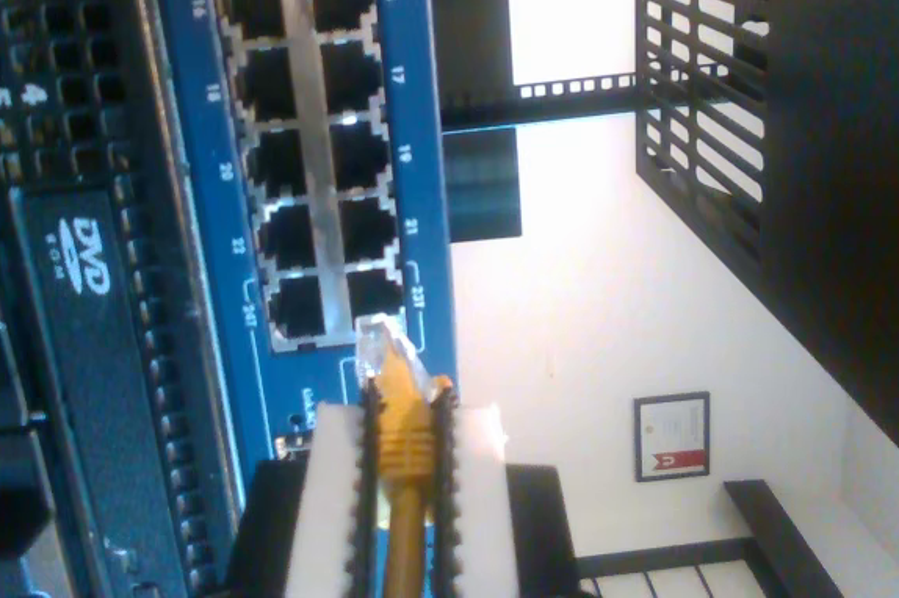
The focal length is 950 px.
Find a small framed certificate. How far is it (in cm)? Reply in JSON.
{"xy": [672, 435], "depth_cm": 382.1}
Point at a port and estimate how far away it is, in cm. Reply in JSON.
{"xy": [371, 295], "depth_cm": 17.9}
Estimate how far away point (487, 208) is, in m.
2.970
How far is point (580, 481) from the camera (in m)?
3.793
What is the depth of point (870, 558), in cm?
319.5
